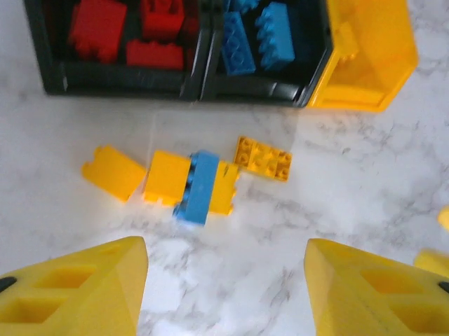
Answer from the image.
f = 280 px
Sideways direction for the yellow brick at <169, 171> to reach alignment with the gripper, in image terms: right.
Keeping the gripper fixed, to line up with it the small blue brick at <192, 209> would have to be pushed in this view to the right.
